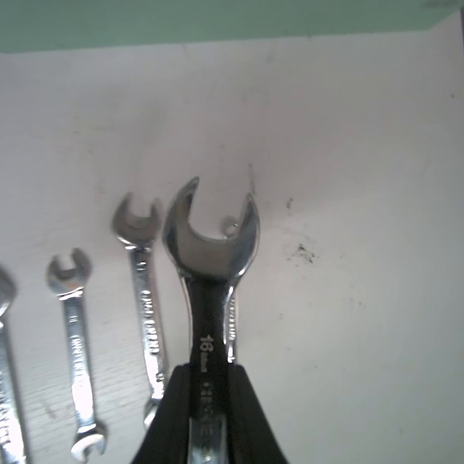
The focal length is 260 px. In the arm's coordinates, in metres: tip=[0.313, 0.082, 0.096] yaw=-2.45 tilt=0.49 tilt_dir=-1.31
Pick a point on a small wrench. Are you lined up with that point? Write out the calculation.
Small wrench: pixel (133, 229)
Going straight down, the gripper lands at: (204, 379)
Gap right in the image ≈ -0.029 m
Gap up in the image ≈ 0.050 m
Image right, in the arm's axes = (cos(yaw), sin(yaw)) = (cos(-2.45), sin(-2.45)) = (-0.770, -0.638)
Image up, in the arm's axes = (-sin(yaw), cos(yaw)) = (0.638, -0.770)
Move = gap right · image right + gap up · image up = -0.029 · (-0.770, -0.638) + 0.050 · (0.638, -0.770) = (0.054, -0.020) m
Target = tip + move = (0.313, 0.082) + (0.054, -0.020) = (0.367, 0.062) m
Distance to move = √(0.054² + (-0.020)²) = 0.058 m
Lined up (within 0.02 m)? 0.058 ≥ 0.02, so no
